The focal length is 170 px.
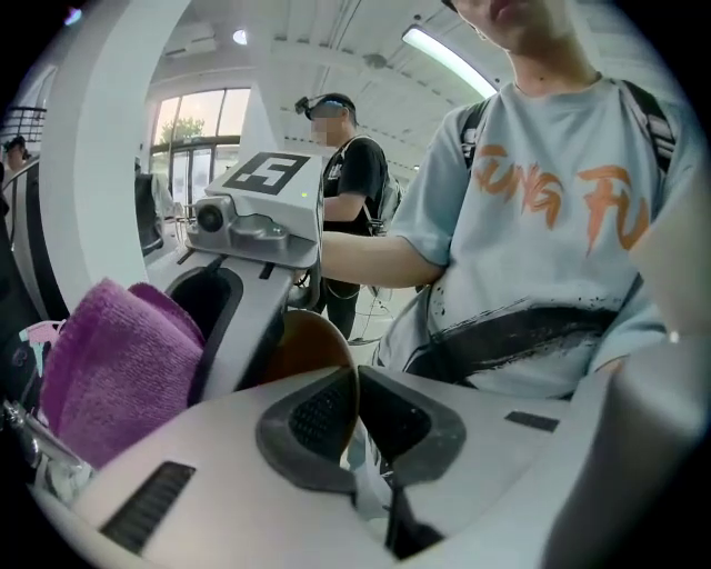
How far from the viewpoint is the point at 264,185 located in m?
0.107

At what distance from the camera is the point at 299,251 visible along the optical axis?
118 mm

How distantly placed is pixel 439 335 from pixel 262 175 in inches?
9.68

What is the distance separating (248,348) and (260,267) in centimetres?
5.6

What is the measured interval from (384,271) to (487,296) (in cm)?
14.1

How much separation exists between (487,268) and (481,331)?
7.1cm

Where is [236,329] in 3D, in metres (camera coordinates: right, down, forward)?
(-0.067, 0.026, 0.083)

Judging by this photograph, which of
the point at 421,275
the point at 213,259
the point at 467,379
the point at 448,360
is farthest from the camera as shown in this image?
the point at 421,275

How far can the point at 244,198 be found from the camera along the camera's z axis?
4.05 inches

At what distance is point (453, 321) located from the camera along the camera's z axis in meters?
0.178

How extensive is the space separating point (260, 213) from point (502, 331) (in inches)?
9.16

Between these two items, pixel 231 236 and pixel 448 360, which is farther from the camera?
pixel 448 360

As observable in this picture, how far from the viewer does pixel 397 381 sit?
0.065 metres

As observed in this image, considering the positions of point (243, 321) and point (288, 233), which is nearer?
point (243, 321)

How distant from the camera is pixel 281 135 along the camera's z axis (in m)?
2.676

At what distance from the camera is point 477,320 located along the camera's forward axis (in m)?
0.152

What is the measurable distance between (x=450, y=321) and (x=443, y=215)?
16.4 centimetres

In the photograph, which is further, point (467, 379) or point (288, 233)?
point (467, 379)

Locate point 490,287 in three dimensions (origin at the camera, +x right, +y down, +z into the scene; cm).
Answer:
(14.5, 0.3, 14.9)

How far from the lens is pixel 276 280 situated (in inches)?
4.20

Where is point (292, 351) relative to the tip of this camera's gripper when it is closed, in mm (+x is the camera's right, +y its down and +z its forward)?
(-53, -4, 5)

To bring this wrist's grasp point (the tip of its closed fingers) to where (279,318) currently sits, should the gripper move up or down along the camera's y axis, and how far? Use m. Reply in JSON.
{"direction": "up", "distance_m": 0.032}

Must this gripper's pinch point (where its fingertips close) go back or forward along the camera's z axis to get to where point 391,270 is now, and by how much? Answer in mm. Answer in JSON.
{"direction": "forward", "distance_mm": 140}

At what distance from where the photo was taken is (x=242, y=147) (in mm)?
2692

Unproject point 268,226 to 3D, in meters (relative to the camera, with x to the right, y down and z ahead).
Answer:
(-0.062, -0.043, 0.111)

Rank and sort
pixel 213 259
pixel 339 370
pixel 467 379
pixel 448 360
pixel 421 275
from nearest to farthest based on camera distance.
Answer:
pixel 339 370
pixel 213 259
pixel 467 379
pixel 448 360
pixel 421 275

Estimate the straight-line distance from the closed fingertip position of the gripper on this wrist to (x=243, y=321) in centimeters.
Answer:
8.2
